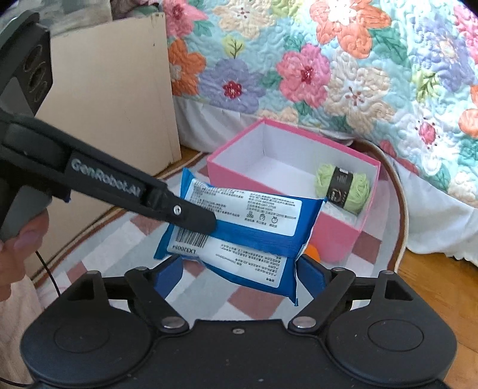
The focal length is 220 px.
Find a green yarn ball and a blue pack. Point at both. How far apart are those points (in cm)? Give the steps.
Green yarn ball: pixel (359, 192), depth ≈ 38.2 cm
Blue pack: pixel (261, 234), depth ≈ 15.4 cm
Difference in the image plane ≈ 21.9 cm
Depth difference = 38.2 − 15.4 = 22.8 cm
Distance = √(difference in the image plane² + depth difference²) = √(21.9² + 22.8²) = 31.6 cm
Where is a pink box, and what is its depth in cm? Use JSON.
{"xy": [272, 157], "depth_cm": 55.2}
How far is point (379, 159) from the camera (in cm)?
39.5
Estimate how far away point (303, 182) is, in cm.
49.4
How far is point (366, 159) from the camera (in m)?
0.392
